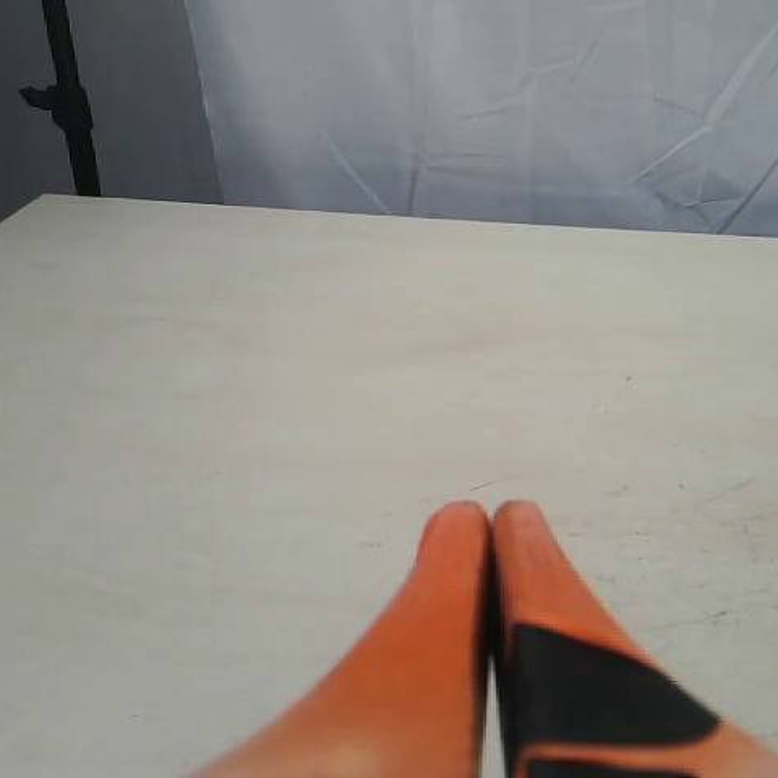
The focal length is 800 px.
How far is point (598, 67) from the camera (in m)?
0.70
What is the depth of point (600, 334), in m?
0.55
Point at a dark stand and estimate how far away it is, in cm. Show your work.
Position in the image: (68, 98)
Edge pixels: (33, 106), (87, 94)
Size in pixels = sqrt((87 - 33)^2 + (106 - 94)^2) = 55 px
Real size ≈ 4.9 cm
Distance = focal length * real size / size in pixels = 800 * 4.9 / 55 = 71.3 cm
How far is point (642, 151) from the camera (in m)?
0.73
